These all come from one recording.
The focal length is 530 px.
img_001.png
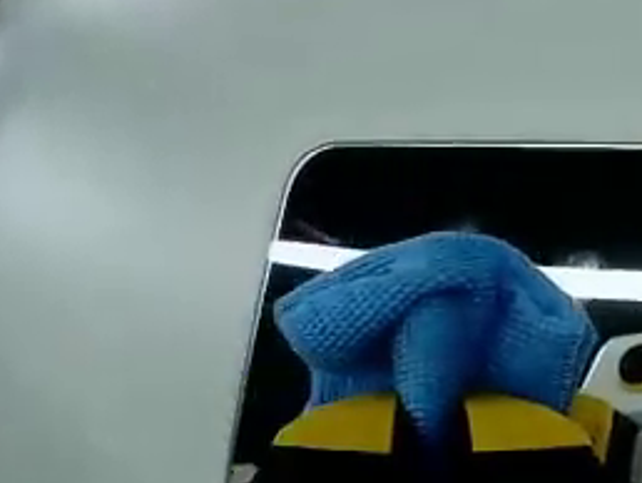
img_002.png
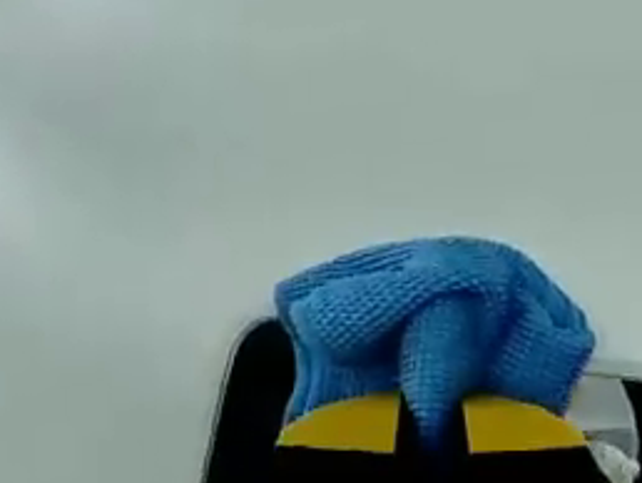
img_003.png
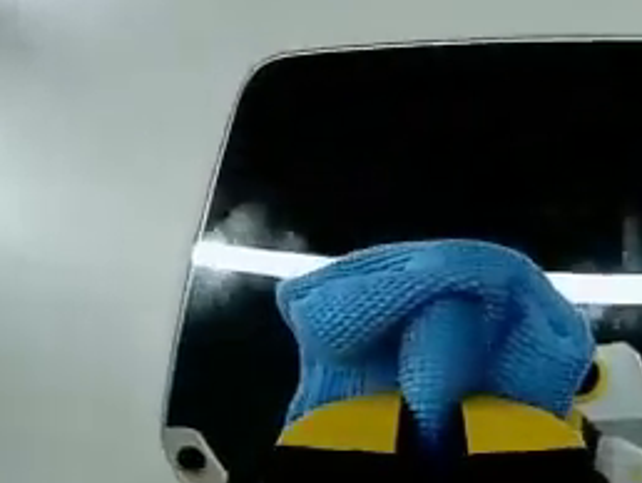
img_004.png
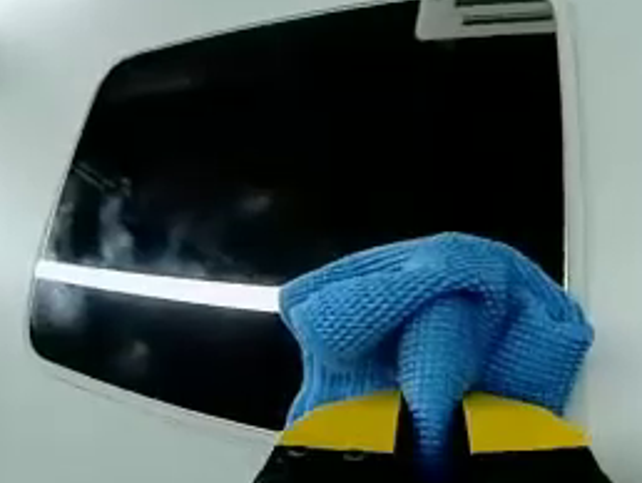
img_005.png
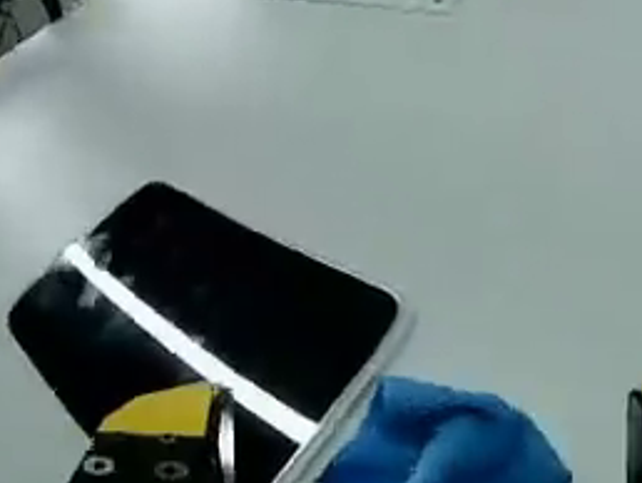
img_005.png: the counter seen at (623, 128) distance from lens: 12.5 inches
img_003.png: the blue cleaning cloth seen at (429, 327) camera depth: 4.1 inches
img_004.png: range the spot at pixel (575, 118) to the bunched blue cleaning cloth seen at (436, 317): 3.3 inches
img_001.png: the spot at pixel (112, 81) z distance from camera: 11.5 inches
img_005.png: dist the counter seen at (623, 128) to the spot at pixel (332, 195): 8.3 inches
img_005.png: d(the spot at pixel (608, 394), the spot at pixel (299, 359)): 5.7 inches
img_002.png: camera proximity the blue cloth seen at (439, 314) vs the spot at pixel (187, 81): the blue cloth seen at (439, 314)
